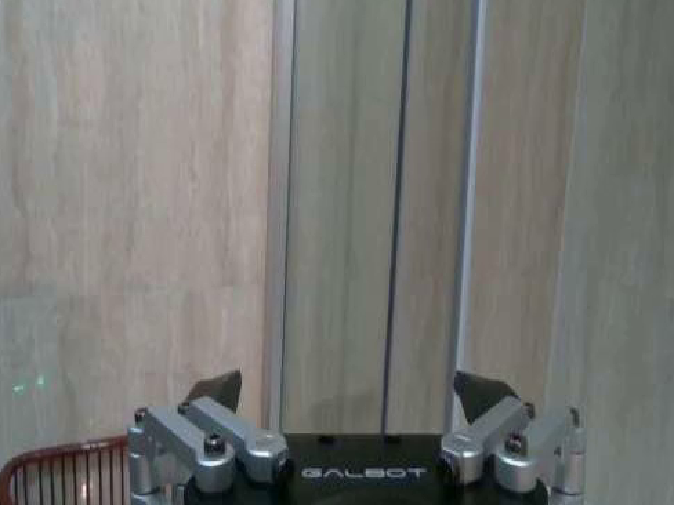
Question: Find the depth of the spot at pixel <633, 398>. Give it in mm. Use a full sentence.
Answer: Along the camera's viewing axis, the spot at pixel <633, 398> is 1039 mm out.

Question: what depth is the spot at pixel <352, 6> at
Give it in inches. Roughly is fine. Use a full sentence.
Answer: The z-distance from the camera to the spot at pixel <352, 6> is 33 in.

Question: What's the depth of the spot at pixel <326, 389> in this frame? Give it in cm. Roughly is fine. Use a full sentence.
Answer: The camera sees the spot at pixel <326, 389> at a depth of 90 cm.

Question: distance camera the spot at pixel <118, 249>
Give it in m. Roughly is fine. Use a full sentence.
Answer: From the viewpoint of this photo, the spot at pixel <118, 249> is 0.74 m away.

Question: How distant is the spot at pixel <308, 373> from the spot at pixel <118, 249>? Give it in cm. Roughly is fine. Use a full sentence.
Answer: The spot at pixel <118, 249> and the spot at pixel <308, 373> sit about 39 cm from each other.

